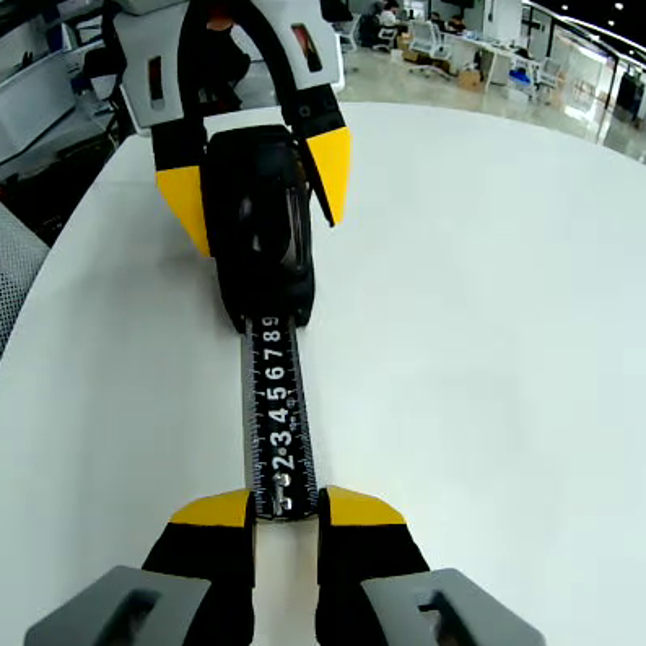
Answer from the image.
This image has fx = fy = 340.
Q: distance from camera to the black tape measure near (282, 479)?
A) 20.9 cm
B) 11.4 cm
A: B
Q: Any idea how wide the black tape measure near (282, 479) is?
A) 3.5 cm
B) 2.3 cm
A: B
